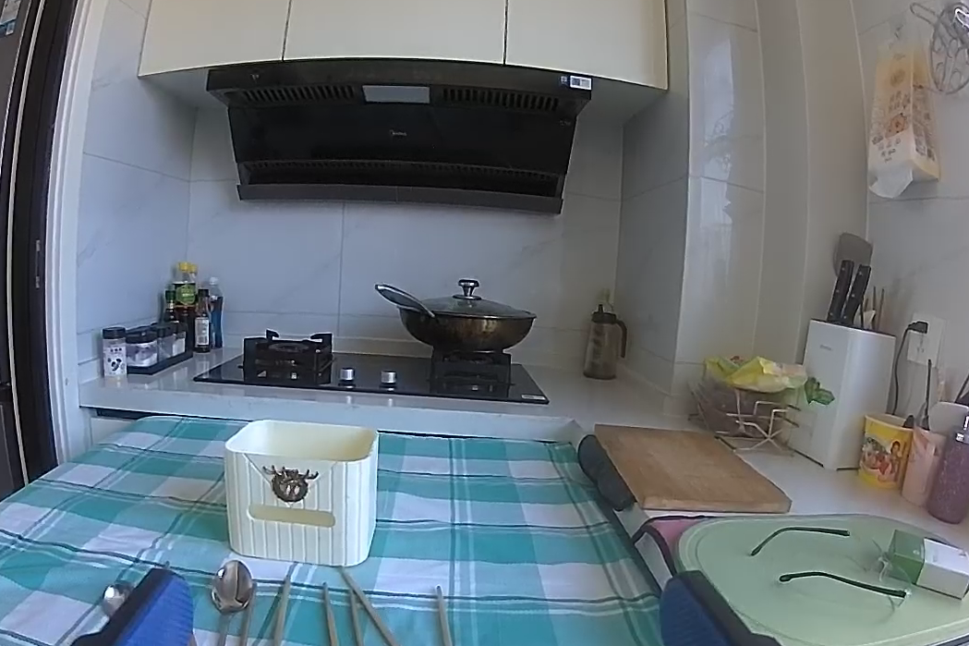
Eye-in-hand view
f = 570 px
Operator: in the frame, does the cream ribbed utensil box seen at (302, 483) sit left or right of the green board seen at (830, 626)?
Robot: Left.
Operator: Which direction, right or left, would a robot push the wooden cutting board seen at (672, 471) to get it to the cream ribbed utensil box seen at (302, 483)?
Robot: Left.
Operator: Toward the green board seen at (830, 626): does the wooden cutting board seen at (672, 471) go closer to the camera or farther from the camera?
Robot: Closer.
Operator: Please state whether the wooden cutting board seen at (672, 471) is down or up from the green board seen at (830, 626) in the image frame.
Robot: Up.
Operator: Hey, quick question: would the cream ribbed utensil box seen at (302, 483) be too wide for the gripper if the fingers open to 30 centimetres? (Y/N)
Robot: N.
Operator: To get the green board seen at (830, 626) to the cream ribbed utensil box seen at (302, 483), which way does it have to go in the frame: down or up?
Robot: Up.
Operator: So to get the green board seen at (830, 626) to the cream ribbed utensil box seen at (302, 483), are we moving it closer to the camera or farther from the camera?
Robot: Farther.
